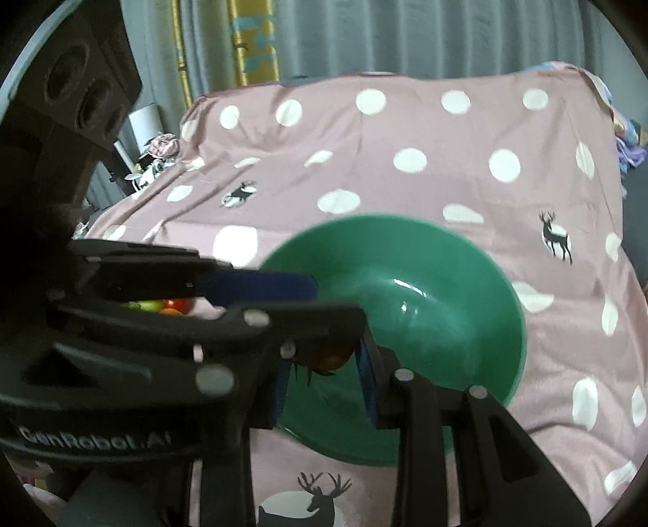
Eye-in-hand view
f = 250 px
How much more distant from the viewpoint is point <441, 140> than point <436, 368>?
24.2 cm, approximately.

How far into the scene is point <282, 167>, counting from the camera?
It's roughly 52.3 cm from the lens.

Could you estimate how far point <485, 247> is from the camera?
That's 28.5 cm.

